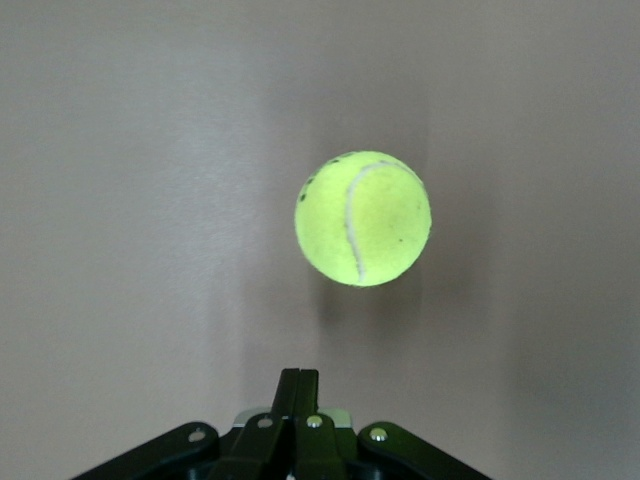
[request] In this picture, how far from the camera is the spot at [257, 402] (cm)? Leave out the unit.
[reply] 22.3
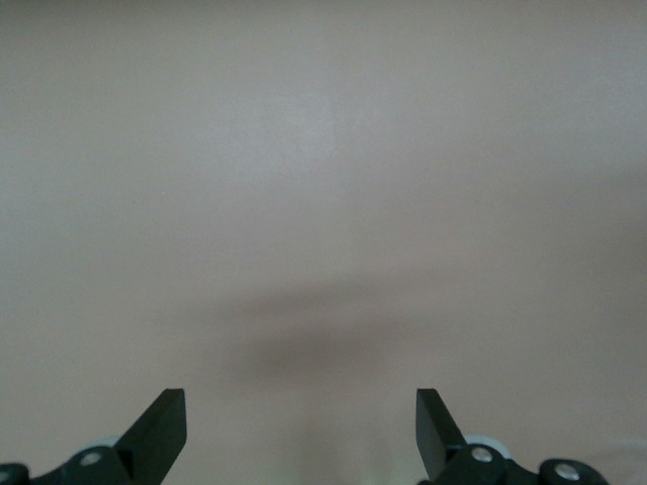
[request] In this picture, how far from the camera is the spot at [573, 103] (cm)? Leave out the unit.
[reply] 59.6
